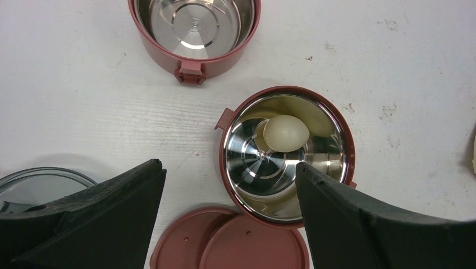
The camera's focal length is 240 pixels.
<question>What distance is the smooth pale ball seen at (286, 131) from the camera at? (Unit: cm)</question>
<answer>Roughly 30.1 cm from the viewpoint.</answer>
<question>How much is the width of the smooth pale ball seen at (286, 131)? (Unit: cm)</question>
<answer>The smooth pale ball seen at (286, 131): about 5.9 cm.</answer>
